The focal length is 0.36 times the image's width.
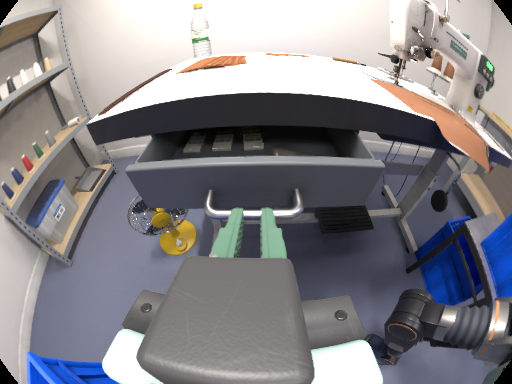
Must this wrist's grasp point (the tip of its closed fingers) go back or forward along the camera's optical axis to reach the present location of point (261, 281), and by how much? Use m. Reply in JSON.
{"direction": "back", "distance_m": 0.128}

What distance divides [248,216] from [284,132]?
0.669 feet

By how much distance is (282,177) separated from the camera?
174 mm

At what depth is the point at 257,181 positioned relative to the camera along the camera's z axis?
0.178 m

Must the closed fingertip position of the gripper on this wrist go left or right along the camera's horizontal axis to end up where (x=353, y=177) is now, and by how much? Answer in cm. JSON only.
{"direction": "right", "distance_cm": 10.4}

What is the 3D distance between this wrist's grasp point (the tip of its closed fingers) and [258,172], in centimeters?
4.1

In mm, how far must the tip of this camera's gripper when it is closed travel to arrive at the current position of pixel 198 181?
65

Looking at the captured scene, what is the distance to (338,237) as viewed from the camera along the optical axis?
86.6cm

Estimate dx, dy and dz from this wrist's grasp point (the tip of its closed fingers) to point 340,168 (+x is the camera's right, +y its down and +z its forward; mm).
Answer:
(85, -45, -3)

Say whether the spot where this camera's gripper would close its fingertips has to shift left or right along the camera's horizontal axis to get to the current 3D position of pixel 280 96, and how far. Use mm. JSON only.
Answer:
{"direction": "right", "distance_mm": 29}

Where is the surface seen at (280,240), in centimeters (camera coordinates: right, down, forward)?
(1.5, 3.0, 11.2)

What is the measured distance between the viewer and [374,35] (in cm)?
69.6

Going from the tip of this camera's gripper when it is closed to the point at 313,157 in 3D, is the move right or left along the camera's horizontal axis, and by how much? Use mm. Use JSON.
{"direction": "right", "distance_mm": 58}

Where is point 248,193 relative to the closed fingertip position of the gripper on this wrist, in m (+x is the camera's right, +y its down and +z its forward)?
(-0.005, -0.021, 0.024)

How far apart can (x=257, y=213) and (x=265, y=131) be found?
0.198m

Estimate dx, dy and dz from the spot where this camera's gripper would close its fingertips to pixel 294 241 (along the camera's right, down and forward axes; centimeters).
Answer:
(19.2, 22.0, 69.9)

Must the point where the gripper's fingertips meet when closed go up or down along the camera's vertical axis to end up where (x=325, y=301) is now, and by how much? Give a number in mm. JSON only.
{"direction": "down", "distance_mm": 16}

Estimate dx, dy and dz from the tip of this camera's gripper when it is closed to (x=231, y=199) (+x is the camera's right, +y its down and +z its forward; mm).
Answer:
(-23, -14, 32)

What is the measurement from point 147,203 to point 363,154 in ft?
0.900

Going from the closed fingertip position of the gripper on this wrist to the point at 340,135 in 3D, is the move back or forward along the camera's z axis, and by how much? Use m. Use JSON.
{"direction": "forward", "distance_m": 0.086}
